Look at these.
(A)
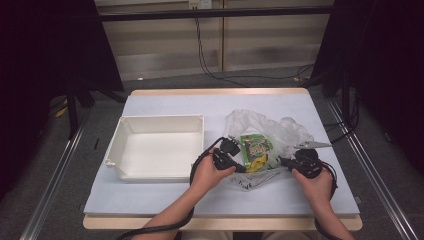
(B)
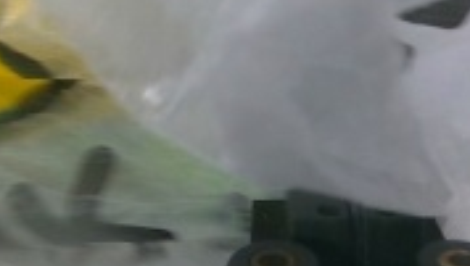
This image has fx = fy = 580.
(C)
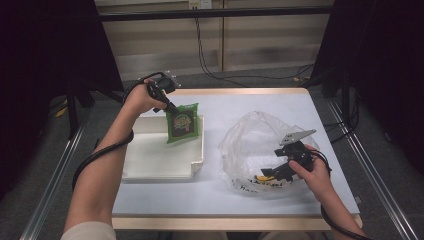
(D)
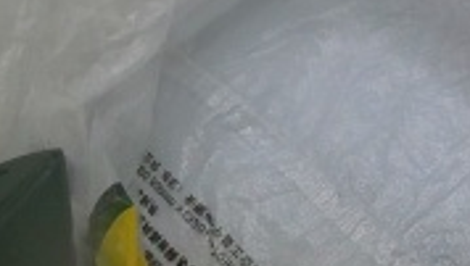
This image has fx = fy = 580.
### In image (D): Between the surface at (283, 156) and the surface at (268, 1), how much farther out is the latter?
2.6cm

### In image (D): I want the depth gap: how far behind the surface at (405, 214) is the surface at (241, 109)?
2.7cm

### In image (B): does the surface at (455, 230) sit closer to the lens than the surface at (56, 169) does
yes

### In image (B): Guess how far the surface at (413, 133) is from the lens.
11.4cm

